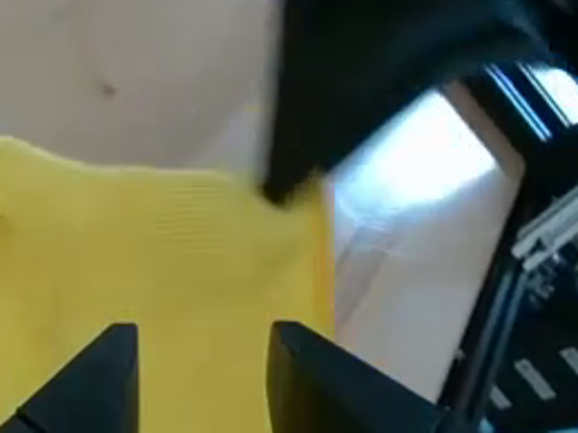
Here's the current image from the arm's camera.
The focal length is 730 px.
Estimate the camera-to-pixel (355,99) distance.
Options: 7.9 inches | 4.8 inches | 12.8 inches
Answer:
7.9 inches
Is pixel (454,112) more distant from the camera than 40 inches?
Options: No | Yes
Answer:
No
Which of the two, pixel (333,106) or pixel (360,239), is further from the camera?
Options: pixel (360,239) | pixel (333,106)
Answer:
pixel (360,239)
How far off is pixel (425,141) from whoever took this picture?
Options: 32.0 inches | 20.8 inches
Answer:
20.8 inches
